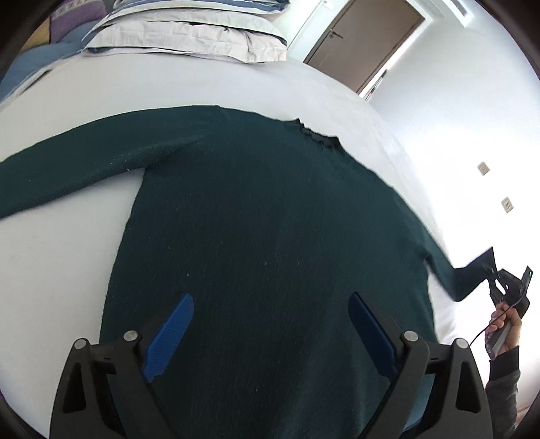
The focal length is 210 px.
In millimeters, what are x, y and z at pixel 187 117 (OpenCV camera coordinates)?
(-120, -165, 250)

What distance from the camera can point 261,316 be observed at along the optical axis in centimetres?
16.2

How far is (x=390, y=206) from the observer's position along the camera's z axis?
0.36m

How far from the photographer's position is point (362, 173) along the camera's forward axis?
0.37 m

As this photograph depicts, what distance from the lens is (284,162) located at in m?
0.27

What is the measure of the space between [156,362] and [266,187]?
0.21 m

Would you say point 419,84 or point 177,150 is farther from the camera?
point 419,84

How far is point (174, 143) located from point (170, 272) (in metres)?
0.16

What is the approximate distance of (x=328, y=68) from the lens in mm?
1795

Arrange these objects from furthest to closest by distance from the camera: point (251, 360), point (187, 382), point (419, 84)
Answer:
point (419, 84), point (251, 360), point (187, 382)

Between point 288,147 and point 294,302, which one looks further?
point 288,147

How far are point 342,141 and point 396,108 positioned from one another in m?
1.89

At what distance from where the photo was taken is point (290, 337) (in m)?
0.16

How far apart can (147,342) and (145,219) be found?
124 mm

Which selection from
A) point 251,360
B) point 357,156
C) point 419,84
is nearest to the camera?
point 251,360

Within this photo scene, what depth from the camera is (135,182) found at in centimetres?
18.6

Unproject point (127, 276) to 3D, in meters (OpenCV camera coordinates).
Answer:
(-0.111, 0.035, 0.131)

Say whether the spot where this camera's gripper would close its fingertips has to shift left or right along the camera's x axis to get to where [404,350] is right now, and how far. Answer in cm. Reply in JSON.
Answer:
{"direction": "right", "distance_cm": 5.6}

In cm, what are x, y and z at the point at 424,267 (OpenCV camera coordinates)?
(30.6, 7.1, 32.4)

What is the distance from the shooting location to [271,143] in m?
0.29

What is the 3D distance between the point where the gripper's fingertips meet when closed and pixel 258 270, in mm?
53

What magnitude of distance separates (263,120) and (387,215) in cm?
27.8

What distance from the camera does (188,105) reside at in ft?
0.93

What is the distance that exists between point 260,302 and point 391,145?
0.81 meters

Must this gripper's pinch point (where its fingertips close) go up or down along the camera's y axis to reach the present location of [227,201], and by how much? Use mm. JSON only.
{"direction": "up", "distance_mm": 65}

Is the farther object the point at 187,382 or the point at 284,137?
the point at 284,137

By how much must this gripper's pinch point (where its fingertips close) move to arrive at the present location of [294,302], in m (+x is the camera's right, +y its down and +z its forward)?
(0.022, 0.029, 0.051)
